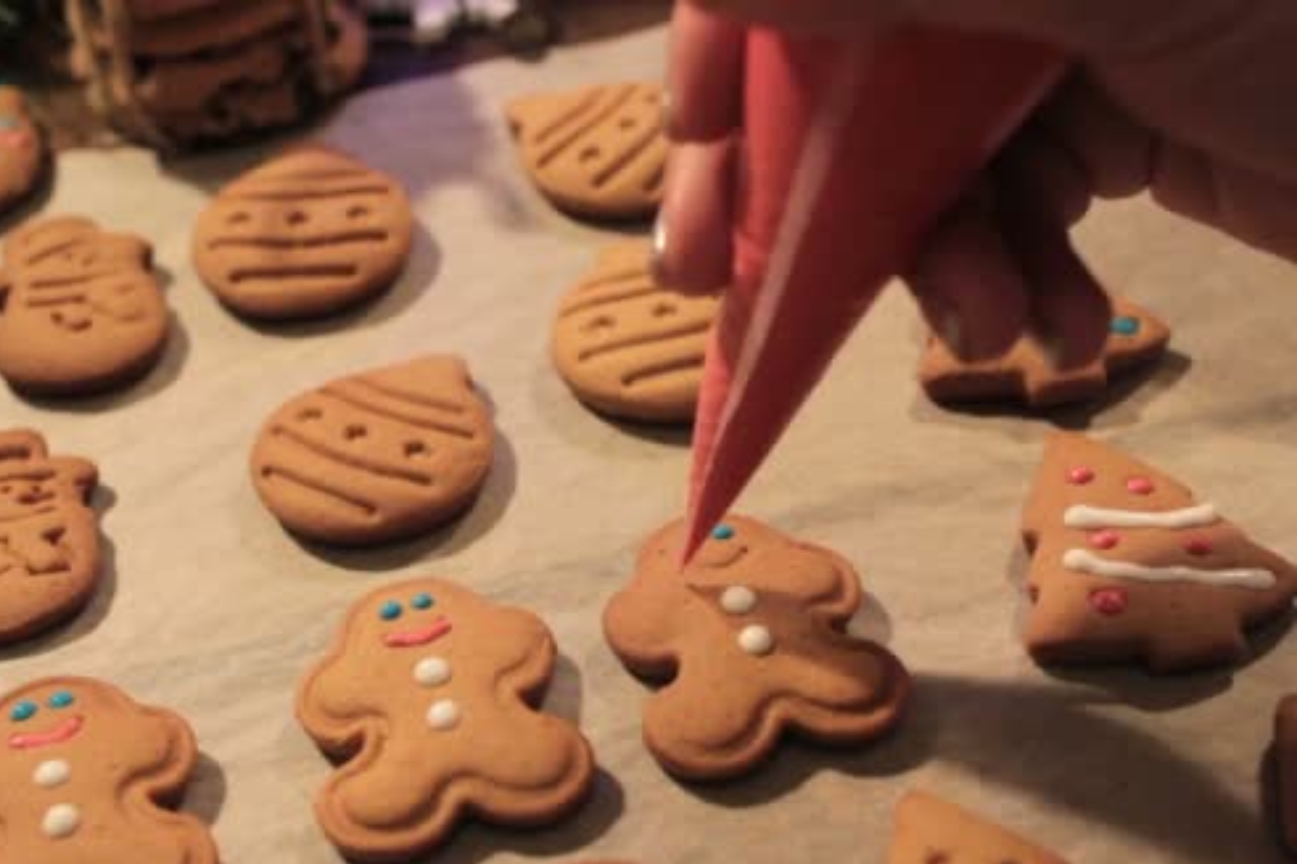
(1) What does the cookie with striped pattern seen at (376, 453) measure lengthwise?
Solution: 0.064 meters
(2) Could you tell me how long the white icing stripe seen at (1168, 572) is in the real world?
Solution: 0.051 meters
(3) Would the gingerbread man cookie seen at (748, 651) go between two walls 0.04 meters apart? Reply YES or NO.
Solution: NO
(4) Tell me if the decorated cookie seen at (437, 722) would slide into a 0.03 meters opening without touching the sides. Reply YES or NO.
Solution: NO
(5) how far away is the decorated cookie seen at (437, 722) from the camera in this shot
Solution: 0.623 meters
